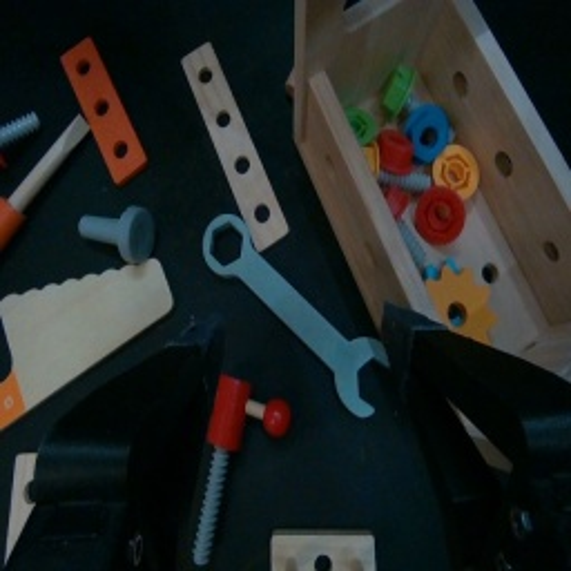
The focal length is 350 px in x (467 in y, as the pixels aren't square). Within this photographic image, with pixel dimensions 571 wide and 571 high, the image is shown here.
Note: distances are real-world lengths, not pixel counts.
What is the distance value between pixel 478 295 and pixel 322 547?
158mm

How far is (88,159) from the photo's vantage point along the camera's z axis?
274 mm

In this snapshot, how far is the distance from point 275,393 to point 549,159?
0.656 ft

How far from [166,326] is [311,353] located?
0.105m

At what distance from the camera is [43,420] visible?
243mm

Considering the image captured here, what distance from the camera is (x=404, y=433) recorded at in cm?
23.9

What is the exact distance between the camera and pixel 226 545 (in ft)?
0.749

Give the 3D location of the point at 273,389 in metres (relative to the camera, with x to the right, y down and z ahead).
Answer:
(-0.010, 0.055, 0.245)

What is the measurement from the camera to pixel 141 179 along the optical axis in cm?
27.1

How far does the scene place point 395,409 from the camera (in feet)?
0.793

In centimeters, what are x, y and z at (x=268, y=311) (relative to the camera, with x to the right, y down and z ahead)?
(-1.3, 1.5, 25.4)

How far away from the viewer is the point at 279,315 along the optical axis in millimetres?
249

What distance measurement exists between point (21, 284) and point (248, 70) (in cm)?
21.5

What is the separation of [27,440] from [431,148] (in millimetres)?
321

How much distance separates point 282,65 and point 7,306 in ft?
0.823

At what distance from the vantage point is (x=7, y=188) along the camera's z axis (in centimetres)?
27.0

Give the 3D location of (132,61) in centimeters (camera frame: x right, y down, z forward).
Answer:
(-13.0, -14.0, 29.2)

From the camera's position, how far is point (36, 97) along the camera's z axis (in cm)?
28.5
